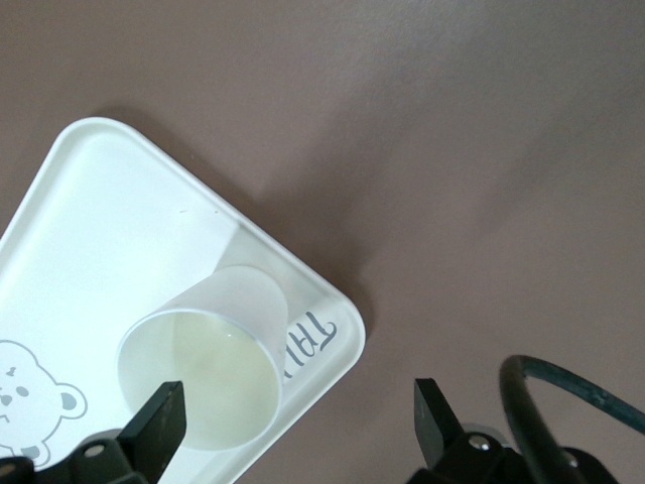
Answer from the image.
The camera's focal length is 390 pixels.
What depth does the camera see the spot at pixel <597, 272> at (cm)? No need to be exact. 23 cm
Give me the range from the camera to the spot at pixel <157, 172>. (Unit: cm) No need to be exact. 23 cm
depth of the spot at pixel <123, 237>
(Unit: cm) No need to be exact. 24 cm
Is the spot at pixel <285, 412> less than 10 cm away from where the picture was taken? Nope
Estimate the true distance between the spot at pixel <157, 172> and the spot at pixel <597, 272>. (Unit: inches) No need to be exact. 11 in
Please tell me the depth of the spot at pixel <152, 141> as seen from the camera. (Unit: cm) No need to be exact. 23 cm
